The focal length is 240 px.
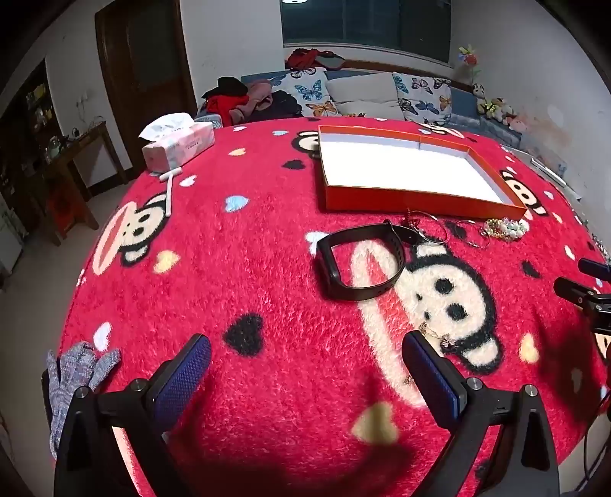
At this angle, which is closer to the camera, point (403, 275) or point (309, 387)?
point (309, 387)

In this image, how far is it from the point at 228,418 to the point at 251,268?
4.86 inches

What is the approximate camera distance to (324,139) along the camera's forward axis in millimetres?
349

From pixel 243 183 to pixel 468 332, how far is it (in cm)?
30.3

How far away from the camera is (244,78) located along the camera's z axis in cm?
136.1

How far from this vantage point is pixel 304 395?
0.134 metres

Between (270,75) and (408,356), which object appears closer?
(408,356)

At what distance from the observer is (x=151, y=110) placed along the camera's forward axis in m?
1.473

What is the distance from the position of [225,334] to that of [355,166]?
0.270m

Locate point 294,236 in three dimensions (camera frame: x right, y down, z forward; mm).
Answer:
(-11, -28, 223)

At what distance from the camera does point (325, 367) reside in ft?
0.480

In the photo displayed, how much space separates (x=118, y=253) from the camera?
22.6cm

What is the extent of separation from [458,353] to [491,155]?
528 mm

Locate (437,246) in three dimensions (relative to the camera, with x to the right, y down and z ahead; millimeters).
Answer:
(132, -19, 210)

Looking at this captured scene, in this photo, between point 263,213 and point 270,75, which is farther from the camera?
point 270,75

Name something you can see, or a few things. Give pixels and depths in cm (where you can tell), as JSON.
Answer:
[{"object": "grey knit glove", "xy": [71, 377]}, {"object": "black watch band", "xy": [359, 263]}, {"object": "pink tissue pack", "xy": [180, 147], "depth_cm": 32.5}]

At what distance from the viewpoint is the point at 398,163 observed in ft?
1.029

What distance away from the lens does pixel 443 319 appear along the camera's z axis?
162mm
